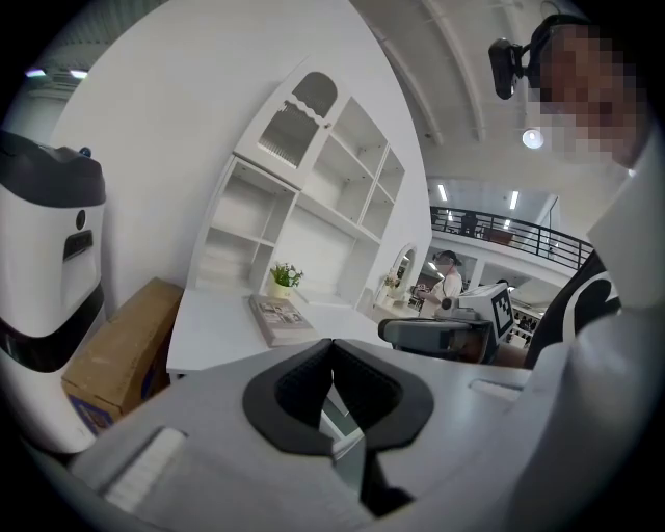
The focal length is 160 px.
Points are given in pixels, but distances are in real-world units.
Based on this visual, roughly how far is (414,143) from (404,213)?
0.918 m

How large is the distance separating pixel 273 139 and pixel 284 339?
28.01 inches

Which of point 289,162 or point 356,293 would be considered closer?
point 289,162

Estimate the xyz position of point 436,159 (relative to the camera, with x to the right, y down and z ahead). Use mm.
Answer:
(3461, -3500, 4099)

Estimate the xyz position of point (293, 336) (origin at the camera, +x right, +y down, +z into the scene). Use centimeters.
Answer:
(-12.0, 21.9, 44.2)

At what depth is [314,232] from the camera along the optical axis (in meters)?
1.022

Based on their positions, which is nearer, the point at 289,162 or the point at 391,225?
the point at 289,162

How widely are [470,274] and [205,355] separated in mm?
5787

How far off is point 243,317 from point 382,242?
0.991m

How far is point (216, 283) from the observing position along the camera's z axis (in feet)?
1.994

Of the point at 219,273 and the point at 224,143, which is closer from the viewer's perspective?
the point at 224,143

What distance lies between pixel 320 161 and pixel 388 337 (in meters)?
1.031

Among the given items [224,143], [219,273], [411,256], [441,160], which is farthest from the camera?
[441,160]

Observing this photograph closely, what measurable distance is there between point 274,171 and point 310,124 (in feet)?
0.937

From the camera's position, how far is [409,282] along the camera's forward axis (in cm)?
230.8

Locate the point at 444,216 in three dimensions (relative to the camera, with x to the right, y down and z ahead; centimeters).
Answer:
(383.6, -164.2, 464.7)

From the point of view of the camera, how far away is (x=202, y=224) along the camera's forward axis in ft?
1.449

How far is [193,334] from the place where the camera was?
295 millimetres

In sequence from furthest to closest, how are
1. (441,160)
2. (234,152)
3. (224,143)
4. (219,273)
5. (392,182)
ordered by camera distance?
(441,160) → (392,182) → (219,273) → (224,143) → (234,152)

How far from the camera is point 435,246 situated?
463.0 cm

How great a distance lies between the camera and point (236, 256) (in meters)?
0.756

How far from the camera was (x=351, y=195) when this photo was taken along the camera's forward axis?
0.980 metres

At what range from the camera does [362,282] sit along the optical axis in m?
1.162
